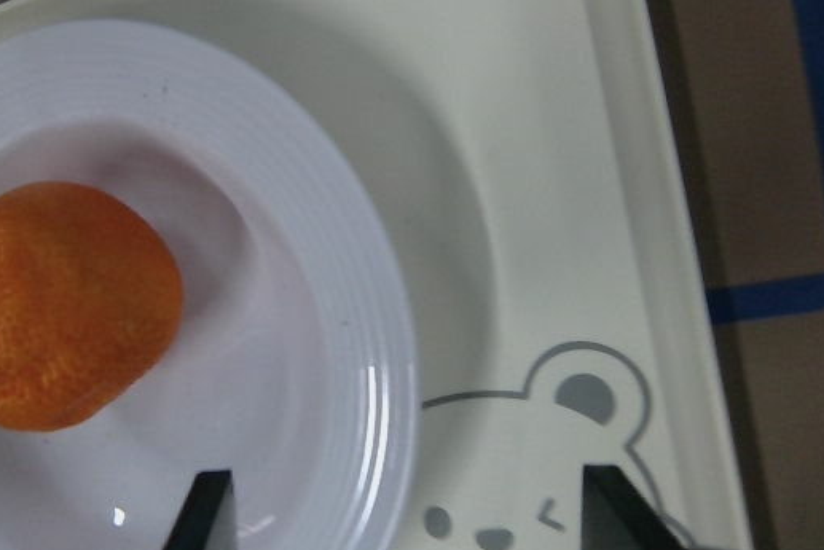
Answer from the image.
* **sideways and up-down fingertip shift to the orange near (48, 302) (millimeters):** 97 left, 32 up
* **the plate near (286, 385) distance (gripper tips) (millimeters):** 91
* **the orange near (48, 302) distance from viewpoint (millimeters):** 208
